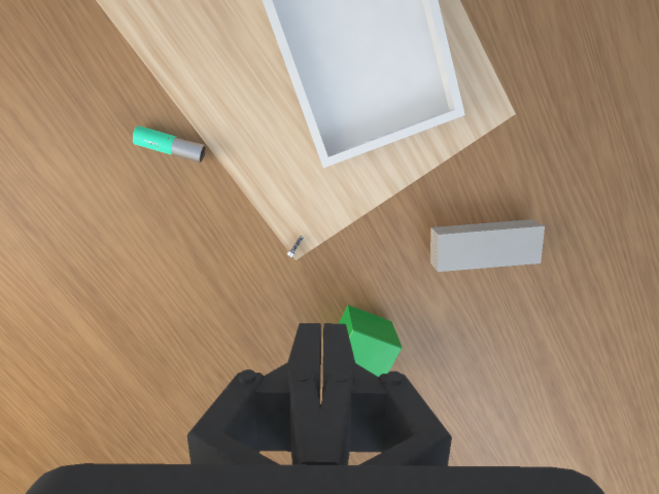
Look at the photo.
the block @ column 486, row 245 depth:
33.3 centimeters
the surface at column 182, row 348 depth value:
37.3 centimeters
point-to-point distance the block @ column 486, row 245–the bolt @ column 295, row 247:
15.9 centimeters
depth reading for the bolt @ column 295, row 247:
34.2 centimeters
